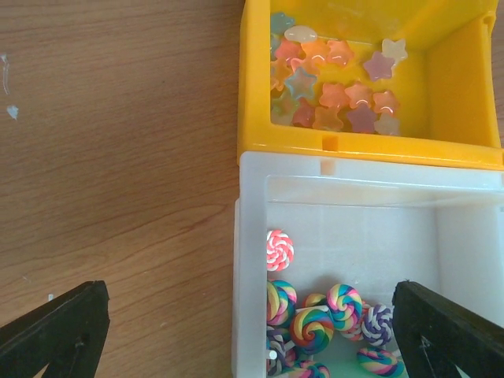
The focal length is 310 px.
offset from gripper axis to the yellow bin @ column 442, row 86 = Right by 14 centimetres, up by 5 centimetres.
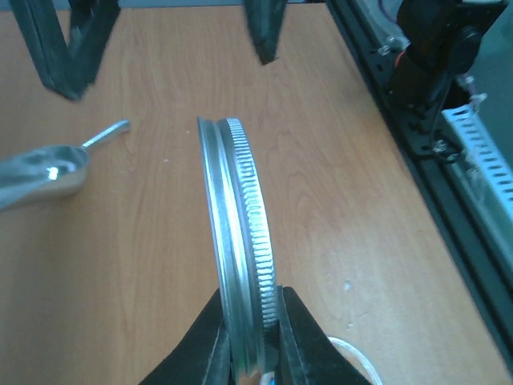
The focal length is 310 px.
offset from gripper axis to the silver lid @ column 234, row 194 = Left by 1 centimetre, up by 4 centimetres.
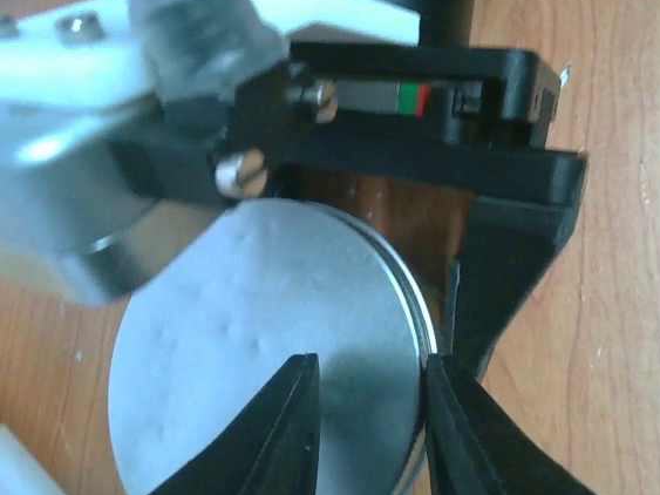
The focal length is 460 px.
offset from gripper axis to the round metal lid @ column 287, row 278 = Left by 2 centimetres, up by 1 centimetre.
